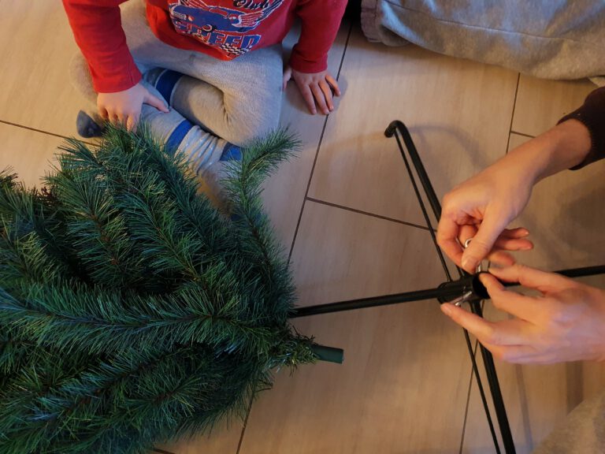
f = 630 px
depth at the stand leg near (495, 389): 97 centimeters
